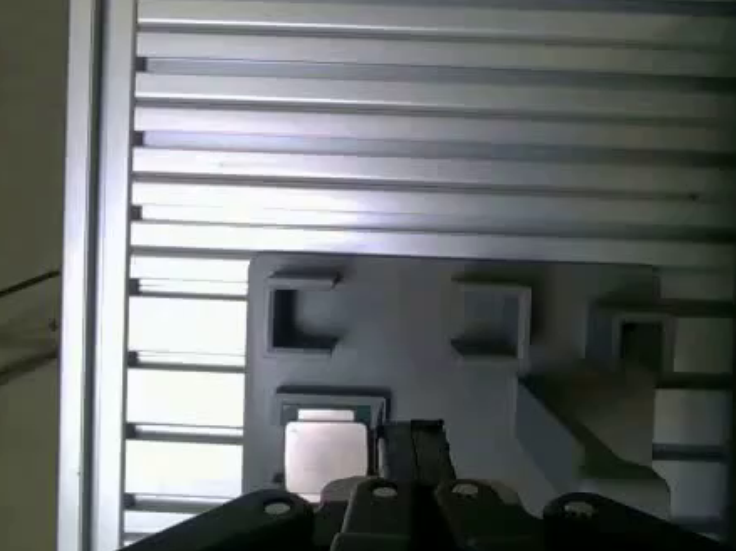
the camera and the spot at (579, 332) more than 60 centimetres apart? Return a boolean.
False
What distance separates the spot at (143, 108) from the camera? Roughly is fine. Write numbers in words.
Thirty-five centimetres
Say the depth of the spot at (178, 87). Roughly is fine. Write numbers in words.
Thirty-five centimetres
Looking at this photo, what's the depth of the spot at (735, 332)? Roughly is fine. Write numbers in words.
Thirty-six centimetres
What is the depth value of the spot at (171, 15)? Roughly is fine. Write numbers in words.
Thirty-four centimetres
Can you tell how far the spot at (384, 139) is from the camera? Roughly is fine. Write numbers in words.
Thirty-five centimetres
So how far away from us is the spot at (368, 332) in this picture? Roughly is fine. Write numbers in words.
Thirty-five centimetres
